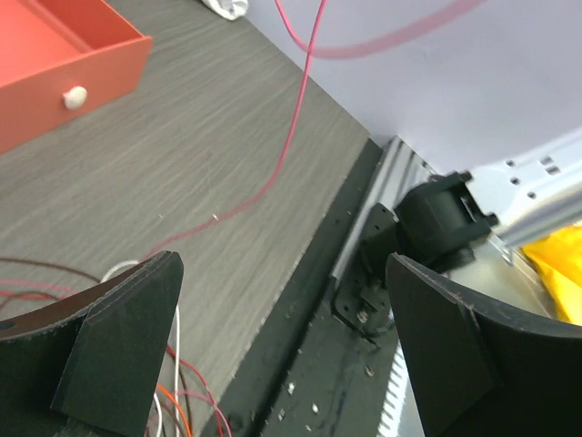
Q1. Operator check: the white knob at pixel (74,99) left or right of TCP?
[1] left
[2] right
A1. [1] left

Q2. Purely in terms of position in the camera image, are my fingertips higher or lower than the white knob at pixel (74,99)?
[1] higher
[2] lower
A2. [2] lower

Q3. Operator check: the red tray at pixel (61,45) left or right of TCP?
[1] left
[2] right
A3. [1] left

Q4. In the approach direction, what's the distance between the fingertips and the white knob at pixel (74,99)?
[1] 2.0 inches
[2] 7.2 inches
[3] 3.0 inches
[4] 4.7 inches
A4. [2] 7.2 inches

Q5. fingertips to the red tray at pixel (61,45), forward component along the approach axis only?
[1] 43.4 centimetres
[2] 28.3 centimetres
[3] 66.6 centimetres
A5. [2] 28.3 centimetres

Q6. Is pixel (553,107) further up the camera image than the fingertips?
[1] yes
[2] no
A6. [1] yes

